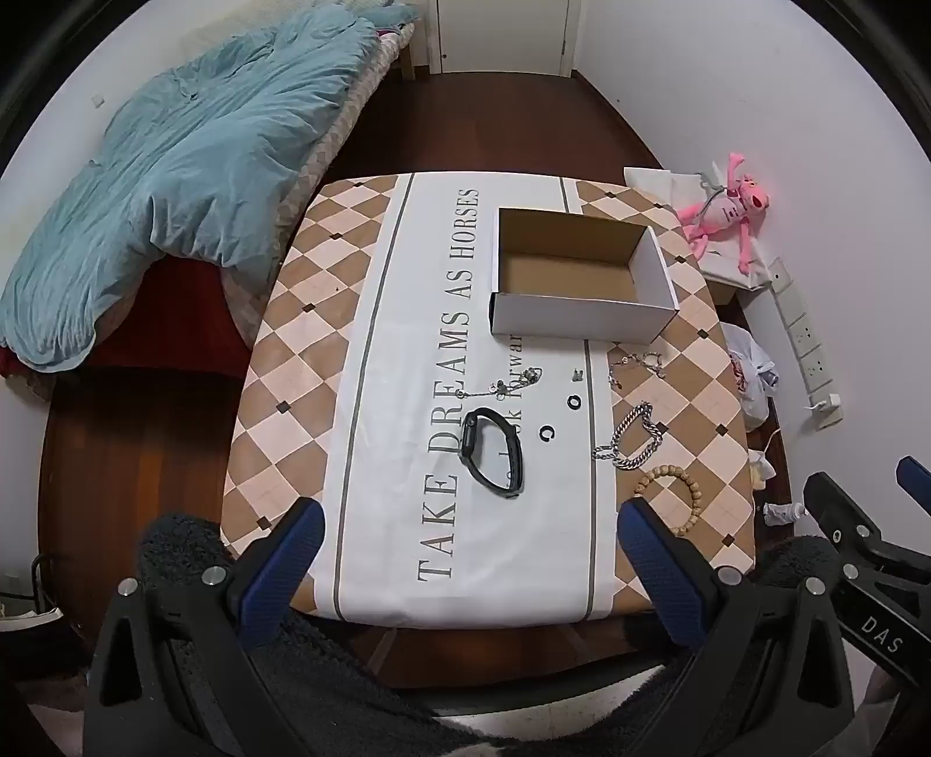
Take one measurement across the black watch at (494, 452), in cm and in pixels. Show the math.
True span ≈ 5.5 cm
Edge pixels: (459, 454), (521, 451)
Span in pixels = sqrt((521 - 459)^2 + (454 - 451)^2) = 62 px
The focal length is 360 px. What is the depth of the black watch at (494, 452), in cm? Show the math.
Distance = focal length * true span / span in pixels = 360 * 5.5 / 62 = 31.9 cm
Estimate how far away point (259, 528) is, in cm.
28.8
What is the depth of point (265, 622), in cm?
6.5
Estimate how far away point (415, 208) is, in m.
0.434
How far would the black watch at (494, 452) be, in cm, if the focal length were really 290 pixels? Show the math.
Distance = focal length * true span / span in pixels = 290 * 5.5 / 62 = 25.7 cm
